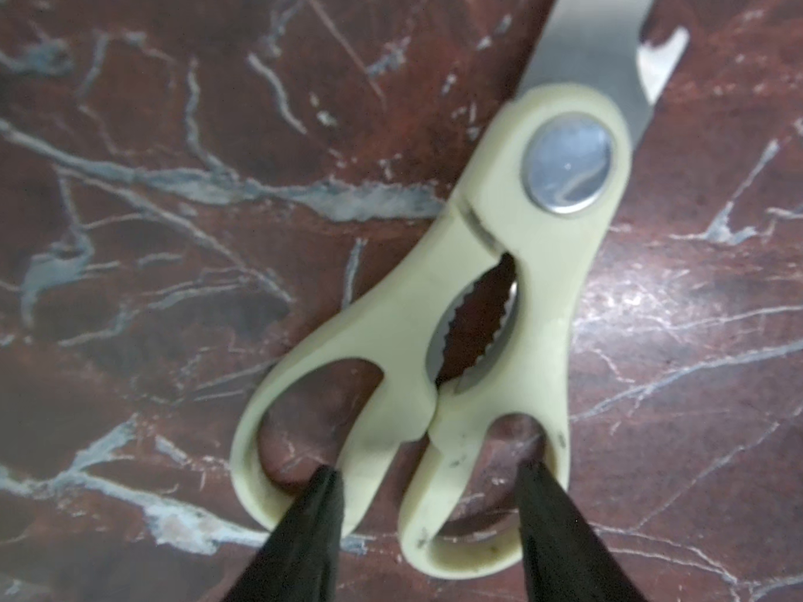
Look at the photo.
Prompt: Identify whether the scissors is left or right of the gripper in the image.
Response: The lateral correction needed for the scissors is to the right.

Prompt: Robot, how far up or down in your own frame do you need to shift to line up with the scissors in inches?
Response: Measured in the wrist cam image, the scissors's vertical distance from the end effector's aim line is 2.7 inches up.

